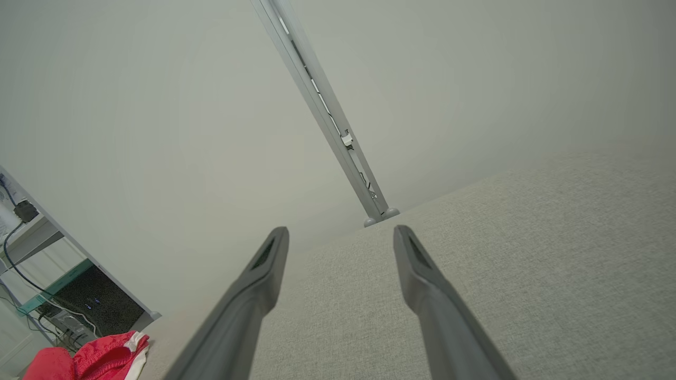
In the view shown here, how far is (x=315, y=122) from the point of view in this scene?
0.676 m

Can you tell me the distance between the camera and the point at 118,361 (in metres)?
0.443

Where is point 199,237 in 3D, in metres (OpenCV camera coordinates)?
(-0.456, 0.087, 0.864)

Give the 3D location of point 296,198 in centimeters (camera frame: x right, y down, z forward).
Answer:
(-12.0, -4.0, 77.5)

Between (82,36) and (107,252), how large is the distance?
691mm

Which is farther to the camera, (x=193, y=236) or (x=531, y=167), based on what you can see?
(x=193, y=236)

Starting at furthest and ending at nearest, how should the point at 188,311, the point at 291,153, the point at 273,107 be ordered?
the point at 291,153
the point at 273,107
the point at 188,311

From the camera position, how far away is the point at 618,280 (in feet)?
0.642

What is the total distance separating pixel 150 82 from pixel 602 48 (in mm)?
1077

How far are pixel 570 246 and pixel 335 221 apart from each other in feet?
1.990

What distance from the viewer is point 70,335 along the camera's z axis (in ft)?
4.990

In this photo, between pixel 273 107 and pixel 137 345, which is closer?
pixel 137 345

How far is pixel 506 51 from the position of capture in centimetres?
56.9

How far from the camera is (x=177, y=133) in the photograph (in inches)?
28.04

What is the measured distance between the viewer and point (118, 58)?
0.633 meters

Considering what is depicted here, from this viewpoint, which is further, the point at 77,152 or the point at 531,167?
the point at 77,152

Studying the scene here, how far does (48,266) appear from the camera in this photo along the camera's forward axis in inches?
90.10

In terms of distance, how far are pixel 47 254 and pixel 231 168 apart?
2.853 metres

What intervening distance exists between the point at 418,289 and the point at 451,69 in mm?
672

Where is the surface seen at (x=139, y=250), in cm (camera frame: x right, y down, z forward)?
(-69.4, 13.7, 90.8)

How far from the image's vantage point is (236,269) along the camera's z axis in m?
0.913

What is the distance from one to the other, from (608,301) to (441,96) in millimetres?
561

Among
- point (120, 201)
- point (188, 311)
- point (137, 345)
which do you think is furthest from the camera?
point (120, 201)
